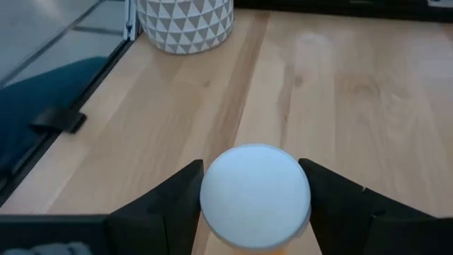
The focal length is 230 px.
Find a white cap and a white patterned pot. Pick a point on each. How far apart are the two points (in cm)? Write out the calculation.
White cap: at (255, 191), depth: about 9.0 cm
White patterned pot: at (187, 25), depth: about 26.8 cm
Gap in the image plane: about 15.7 cm
Depth gap = 26.8 - 9.0 = 17.8 cm
Straight-line distance = sqrt(gap in the image plane^2 + depth gap^2) = sqrt(15.7^2 + 17.8^2) = 23.7 cm
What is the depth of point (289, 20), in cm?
34.0
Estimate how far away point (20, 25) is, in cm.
38.8
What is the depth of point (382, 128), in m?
0.221
